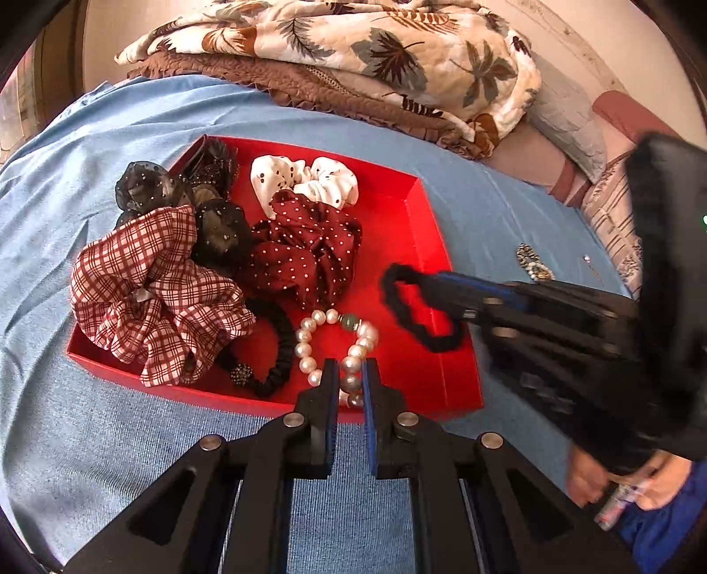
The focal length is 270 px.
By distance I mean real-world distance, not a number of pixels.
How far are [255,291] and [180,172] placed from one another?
11.7 cm

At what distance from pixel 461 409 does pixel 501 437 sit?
0.077 m

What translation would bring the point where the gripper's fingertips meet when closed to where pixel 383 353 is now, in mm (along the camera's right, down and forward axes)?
(21, 3, 47)

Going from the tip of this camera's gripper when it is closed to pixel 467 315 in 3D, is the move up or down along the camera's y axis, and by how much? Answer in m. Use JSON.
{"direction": "up", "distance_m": 0.026}

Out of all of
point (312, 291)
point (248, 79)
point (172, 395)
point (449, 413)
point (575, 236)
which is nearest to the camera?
point (172, 395)

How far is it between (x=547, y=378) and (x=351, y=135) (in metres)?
0.408

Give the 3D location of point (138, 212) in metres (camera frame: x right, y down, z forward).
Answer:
(-0.108, -0.042, 0.101)

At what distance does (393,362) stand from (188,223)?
14.8cm

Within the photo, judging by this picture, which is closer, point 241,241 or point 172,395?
point 172,395

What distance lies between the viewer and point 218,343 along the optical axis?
124 mm

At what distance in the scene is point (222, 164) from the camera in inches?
7.34

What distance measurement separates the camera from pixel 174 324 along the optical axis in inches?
4.18

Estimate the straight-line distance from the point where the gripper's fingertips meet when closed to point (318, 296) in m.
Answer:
0.054

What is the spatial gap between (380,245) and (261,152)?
15.1 centimetres

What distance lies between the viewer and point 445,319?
19.5 centimetres

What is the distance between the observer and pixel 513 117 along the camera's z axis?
1.253 ft

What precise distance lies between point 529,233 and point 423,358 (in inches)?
13.18

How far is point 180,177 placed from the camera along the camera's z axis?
115mm

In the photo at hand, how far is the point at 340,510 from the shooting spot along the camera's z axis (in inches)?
4.43

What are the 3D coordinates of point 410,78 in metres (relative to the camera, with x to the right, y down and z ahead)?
(0.101, -0.371, 0.345)

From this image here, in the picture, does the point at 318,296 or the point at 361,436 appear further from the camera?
the point at 318,296

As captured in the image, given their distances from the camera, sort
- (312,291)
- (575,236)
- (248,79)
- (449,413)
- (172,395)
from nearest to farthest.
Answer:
(172,395)
(449,413)
(312,291)
(248,79)
(575,236)

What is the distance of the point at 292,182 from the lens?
0.702ft

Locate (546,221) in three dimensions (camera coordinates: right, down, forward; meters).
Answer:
(0.396, -0.152, 0.432)

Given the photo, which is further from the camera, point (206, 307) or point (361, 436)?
point (361, 436)

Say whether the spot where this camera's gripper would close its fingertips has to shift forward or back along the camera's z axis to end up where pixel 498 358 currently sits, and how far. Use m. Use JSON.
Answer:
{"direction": "back", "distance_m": 0.044}

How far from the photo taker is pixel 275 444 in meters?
0.067
